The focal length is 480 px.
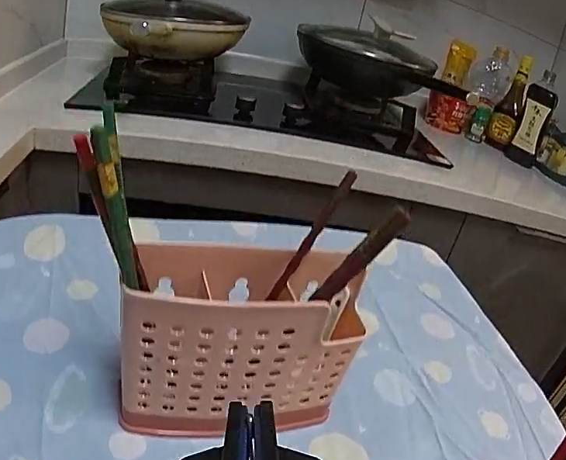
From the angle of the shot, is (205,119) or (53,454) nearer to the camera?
(53,454)

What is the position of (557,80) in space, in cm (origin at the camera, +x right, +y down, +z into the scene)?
(87.6, -50.1, 129.3)

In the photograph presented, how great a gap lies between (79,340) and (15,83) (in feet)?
2.32

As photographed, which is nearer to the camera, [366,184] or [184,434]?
[184,434]

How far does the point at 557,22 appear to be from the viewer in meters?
1.24

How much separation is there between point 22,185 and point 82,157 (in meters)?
0.57

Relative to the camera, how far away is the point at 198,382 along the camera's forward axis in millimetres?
325

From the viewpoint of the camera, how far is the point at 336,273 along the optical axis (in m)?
0.32

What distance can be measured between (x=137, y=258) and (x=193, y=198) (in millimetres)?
517

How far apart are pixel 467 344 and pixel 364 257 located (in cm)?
32.5

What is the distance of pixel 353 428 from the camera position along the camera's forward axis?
400 mm

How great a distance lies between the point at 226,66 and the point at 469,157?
671 mm

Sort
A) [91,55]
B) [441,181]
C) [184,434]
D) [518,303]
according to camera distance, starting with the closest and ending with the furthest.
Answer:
[184,434] → [441,181] → [518,303] → [91,55]

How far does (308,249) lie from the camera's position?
1.170 feet

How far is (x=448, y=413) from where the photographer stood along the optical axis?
442mm

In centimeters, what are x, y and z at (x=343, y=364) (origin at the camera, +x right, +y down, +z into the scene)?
(4.9, 10.6, 36.8)

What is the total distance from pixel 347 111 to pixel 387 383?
2.338 feet

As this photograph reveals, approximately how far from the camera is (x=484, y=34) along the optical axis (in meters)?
1.26

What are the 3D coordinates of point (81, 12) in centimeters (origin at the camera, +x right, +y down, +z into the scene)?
(-53.1, -61.1, 112.8)

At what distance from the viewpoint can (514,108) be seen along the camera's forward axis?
3.812 feet

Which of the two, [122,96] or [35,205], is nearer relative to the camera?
[35,205]

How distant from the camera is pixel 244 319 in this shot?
30.0cm

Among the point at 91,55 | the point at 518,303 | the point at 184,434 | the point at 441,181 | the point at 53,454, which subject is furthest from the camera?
the point at 91,55
